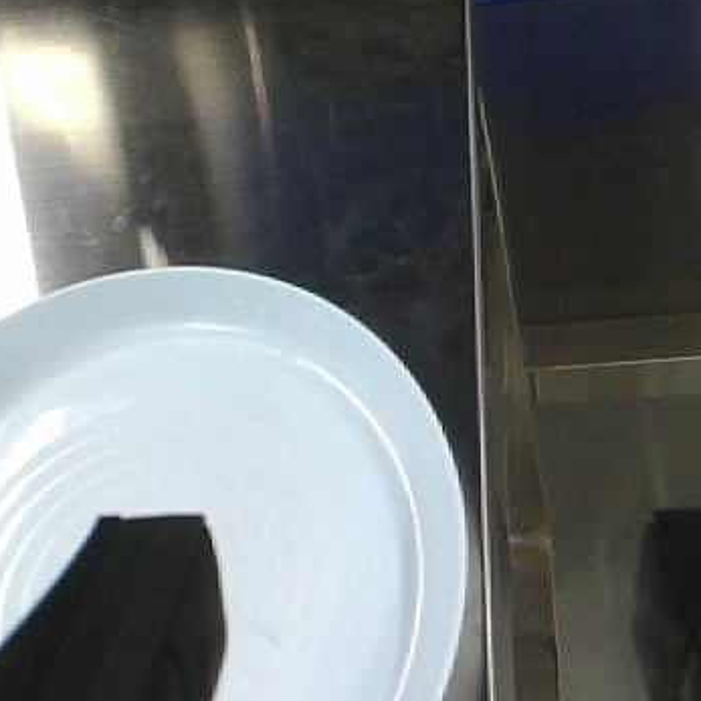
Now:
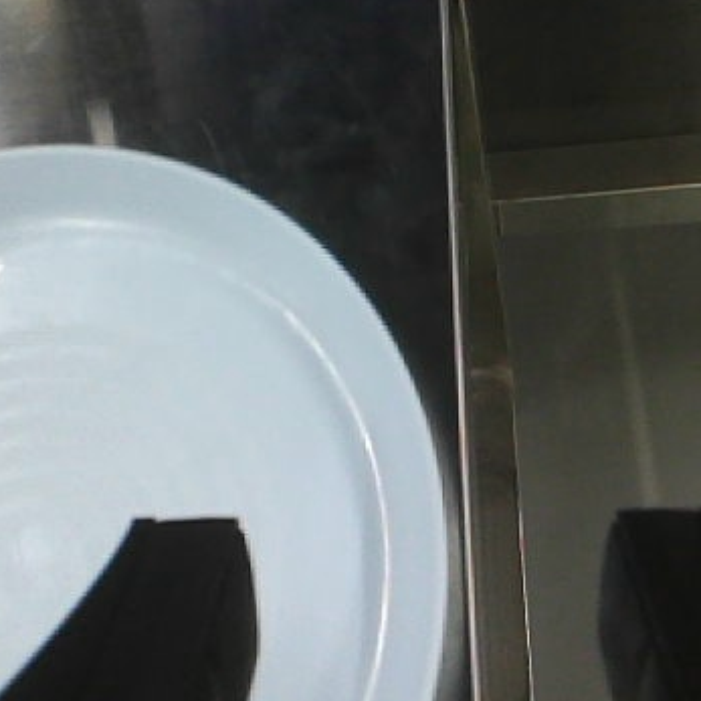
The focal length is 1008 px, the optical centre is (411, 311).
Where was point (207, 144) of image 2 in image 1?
[288, 271]
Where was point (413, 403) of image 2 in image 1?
[443, 454]
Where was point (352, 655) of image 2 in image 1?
[391, 656]
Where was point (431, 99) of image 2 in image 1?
[463, 238]
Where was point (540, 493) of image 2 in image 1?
[582, 672]
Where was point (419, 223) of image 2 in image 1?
[451, 328]
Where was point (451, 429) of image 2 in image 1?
[474, 482]
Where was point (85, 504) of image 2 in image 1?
hidden
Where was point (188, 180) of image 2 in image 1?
[275, 292]
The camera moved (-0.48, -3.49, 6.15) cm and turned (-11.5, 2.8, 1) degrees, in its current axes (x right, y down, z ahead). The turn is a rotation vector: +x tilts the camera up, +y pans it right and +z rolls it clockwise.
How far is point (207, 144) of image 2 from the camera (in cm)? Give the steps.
In image 1: (288, 271)
Lens distortion: small
Without the rotation = (288, 271) rotated by (11.5, -2.8, -1) degrees = (231, 66)
Shift in y = 66 - 144 = -78 px
Pixels from centre = 66 - 311 = -245 px
Depth = (focal length · move down - pixels from centre · move ahead) / shift = (1008 · (-3.49) - (-245) · 6.15) / (-78) = (-3517.92 - (-1506.75)) / (-78) = -2011.17 / (-78) = 25.8 cm
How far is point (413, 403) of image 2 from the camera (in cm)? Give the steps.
In image 1: (443, 454)
Lens distortion: small
Without the rotation = (443, 454) rotated by (11.5, -2.8, -1) degrees = (394, 250)
Shift in y = 250 - 403 = -153 px
Pixels from centre = 250 - 311 = -61 px
Depth = (focal length · move down - pixels from centre · move ahead) / shift = (1008 · (-3.49) - (-61) · 6.15) / (-153) = (-3517.92 - (-375.15)) / (-153) = -3142.77 / (-153) = 20.5 cm
